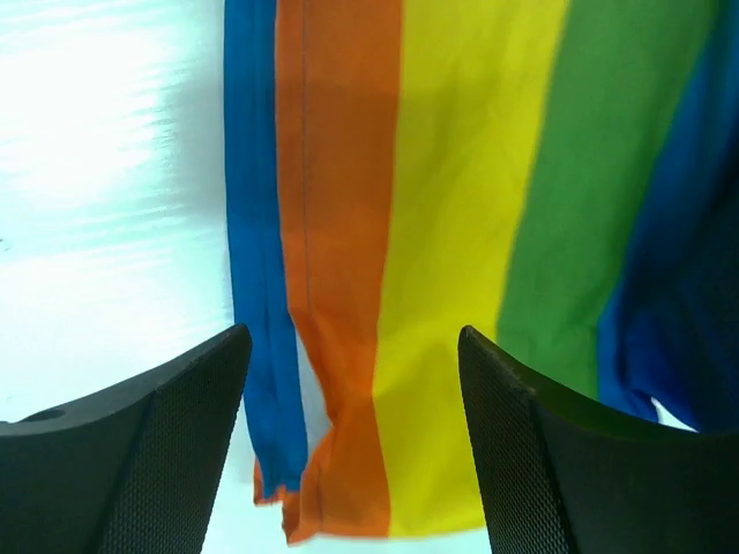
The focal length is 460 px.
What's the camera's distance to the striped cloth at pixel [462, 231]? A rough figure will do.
21 cm.
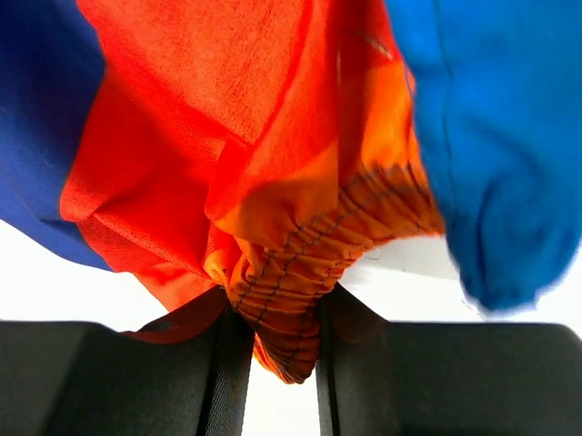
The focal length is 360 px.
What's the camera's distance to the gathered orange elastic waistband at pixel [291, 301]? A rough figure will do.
11 cm.
